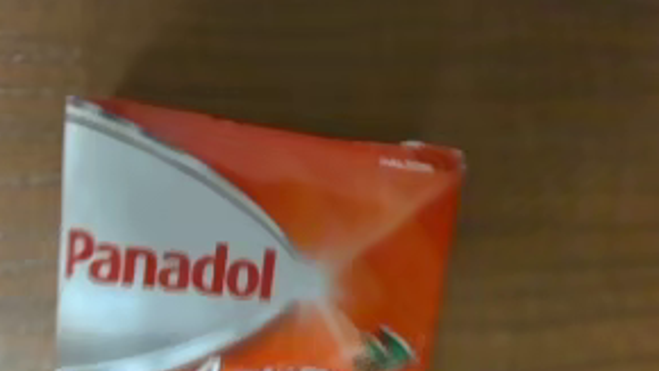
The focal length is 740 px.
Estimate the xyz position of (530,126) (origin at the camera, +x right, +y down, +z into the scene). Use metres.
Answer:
(0.043, -0.012, 0.174)

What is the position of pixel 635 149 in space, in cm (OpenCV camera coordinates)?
(6.6, -0.7, 17.8)

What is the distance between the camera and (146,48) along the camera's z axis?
0.159m

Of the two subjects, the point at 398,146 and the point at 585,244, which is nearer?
the point at 398,146

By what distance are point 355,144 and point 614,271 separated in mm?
77

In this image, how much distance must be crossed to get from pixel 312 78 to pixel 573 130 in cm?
5.9

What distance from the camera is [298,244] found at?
5.10 inches

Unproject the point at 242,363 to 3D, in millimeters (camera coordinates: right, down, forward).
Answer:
(-15, 31, 126)

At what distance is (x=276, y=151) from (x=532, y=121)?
69 millimetres

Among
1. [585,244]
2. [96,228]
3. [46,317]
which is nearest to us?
[96,228]

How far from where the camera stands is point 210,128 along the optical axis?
0.129 meters

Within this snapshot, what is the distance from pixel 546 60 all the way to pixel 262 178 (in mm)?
78

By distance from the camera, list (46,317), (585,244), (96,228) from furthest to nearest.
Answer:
(585,244)
(46,317)
(96,228)

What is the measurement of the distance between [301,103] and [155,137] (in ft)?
0.152

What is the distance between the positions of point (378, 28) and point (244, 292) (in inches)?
2.78

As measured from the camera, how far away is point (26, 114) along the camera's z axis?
154 mm

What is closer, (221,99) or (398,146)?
(398,146)

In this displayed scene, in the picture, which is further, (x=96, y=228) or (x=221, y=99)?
(x=221, y=99)

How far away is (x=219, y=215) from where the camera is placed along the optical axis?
0.416 ft

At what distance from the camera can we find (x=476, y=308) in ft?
0.564

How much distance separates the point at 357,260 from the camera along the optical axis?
0.132m

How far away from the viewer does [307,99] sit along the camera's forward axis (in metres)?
0.165

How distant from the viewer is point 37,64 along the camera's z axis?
15.4cm
